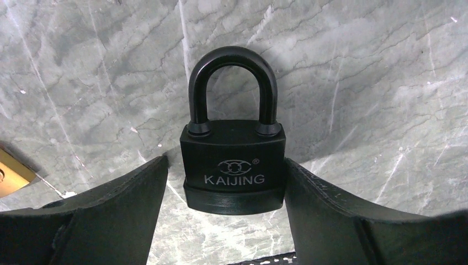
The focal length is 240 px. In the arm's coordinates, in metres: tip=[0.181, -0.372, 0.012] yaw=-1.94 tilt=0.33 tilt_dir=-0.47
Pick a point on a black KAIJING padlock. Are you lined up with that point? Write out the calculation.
Black KAIJING padlock: pixel (233, 149)
Where the gripper would land: (223, 161)
Offset right in the picture ≈ 0.005 m
Offset up in the picture ≈ 0.028 m
Picture right, in the arm's axes = (cos(yaw), sin(yaw)) = (cos(-1.94), sin(-1.94)) = (-0.361, -0.933)
Picture up, in the arm's axes = (-sin(yaw), cos(yaw)) = (0.933, -0.361)
Move = offset right × picture right + offset up × picture up = 0.005 × (-0.361, -0.933) + 0.028 × (0.933, -0.361) = (0.024, -0.015) m
Target = tip + move = (0.181, -0.372) + (0.024, -0.015) = (0.205, -0.387) m
Length of the move = √(0.024² + (-0.015)²) = 0.028 m
Lined up (within 0.02 m)? 0.028 ≥ 0.02, so no
